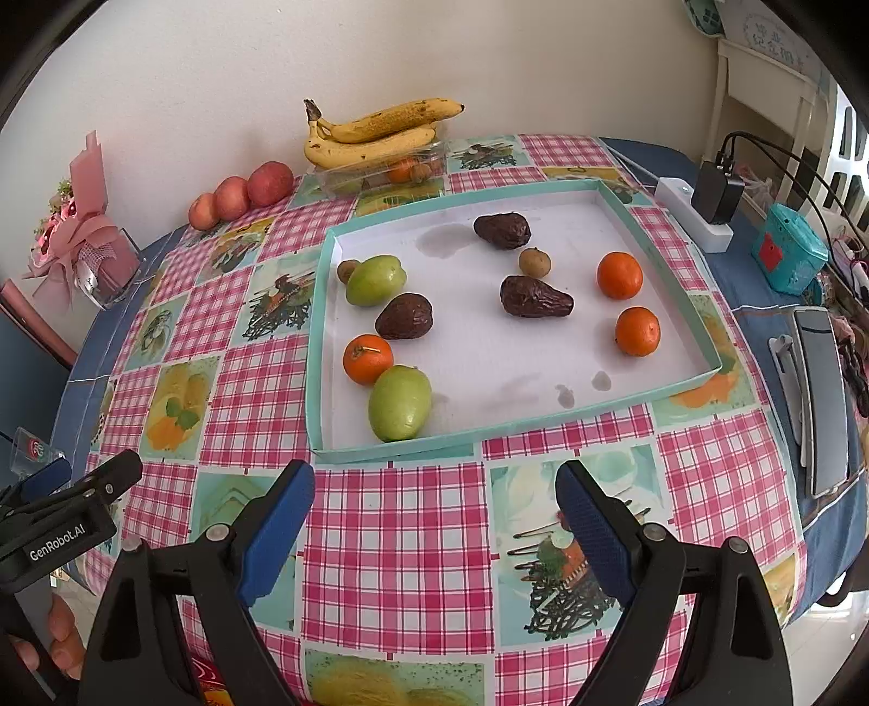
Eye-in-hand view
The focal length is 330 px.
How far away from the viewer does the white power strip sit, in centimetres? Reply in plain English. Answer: It's about 27.3 cm away.
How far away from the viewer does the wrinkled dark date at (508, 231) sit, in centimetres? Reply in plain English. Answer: It's about 25.5 cm away.
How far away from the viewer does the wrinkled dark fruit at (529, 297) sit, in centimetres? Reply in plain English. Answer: It's about 22.2 cm away.
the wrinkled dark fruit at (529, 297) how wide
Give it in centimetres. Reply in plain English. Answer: It measures about 2.7 cm.
